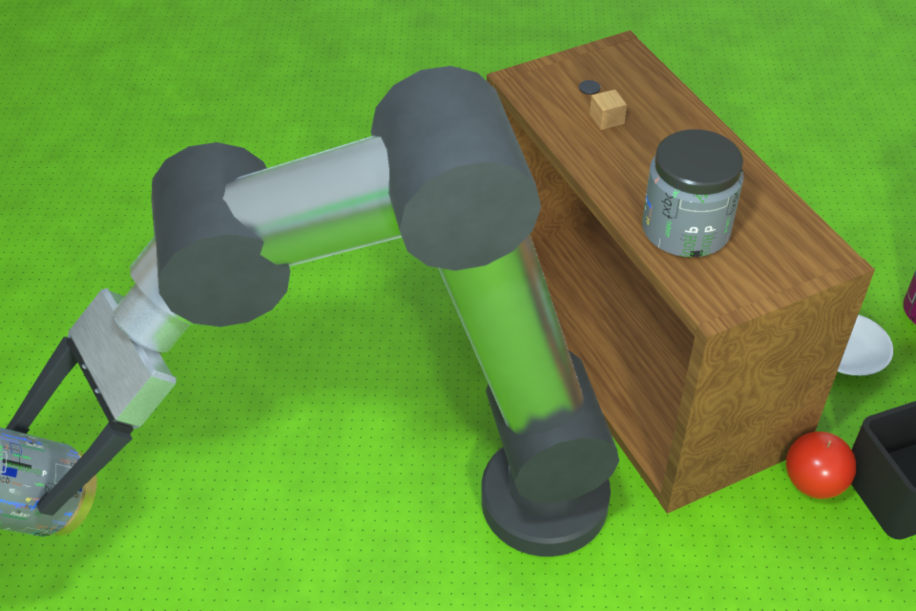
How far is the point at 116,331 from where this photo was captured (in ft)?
3.307

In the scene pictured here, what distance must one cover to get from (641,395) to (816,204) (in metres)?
0.448

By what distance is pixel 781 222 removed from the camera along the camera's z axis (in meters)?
1.154

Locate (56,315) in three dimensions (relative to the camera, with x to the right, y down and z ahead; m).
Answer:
(-0.518, 0.013, 1.485)

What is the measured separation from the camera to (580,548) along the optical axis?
4.078 feet

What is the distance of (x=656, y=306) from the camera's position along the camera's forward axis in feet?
4.793

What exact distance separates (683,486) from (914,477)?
10.89 inches

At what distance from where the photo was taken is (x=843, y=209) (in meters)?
1.602

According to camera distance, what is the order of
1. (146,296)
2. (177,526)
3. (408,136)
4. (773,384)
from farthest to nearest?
(177,526)
(773,384)
(146,296)
(408,136)

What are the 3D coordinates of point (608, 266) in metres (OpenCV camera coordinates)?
(0.197, -0.051, 1.510)

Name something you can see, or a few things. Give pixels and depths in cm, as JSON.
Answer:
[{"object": "jar", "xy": [35, 477], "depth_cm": 100.8}, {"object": "block", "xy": [608, 109], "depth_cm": 123.5}]

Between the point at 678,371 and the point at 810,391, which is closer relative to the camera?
the point at 810,391

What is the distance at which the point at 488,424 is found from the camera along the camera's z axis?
136.1 centimetres

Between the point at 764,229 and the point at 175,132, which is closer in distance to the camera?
the point at 764,229

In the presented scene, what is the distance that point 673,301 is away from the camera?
1.092 meters

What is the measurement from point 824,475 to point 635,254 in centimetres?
34.0

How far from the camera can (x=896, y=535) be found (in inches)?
49.03

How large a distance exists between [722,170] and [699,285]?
4.43 inches
